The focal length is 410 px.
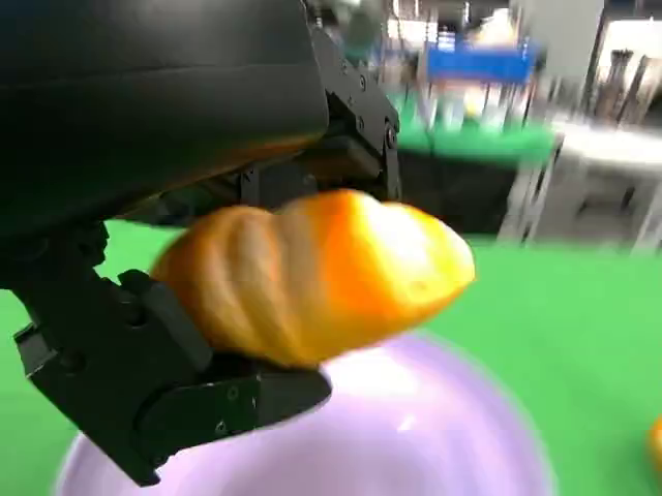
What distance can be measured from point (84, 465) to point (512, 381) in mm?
232

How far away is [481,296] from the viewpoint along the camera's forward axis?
0.358 m

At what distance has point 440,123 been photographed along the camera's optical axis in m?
0.877

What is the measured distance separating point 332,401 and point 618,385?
18.4cm

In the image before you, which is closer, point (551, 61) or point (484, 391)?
point (484, 391)

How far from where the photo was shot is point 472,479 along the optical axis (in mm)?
182

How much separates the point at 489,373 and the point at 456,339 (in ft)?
0.127

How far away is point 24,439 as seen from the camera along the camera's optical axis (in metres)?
0.194

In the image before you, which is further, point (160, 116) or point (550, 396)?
point (550, 396)

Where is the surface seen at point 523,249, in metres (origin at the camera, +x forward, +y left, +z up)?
(0.470, -0.217, 0.000)

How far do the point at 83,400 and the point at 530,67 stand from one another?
1009 mm

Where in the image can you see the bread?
(316, 273)

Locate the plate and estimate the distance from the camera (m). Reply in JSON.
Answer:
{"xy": [413, 455], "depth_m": 0.195}

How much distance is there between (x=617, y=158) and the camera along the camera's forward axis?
90.1 centimetres

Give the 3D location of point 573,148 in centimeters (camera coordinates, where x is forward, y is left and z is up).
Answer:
(92.6, -54.3, 23.4)

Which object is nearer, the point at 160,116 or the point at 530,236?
the point at 160,116

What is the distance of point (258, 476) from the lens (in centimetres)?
18.1

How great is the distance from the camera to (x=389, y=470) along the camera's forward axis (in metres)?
0.187

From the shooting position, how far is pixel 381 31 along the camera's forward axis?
1.424 meters
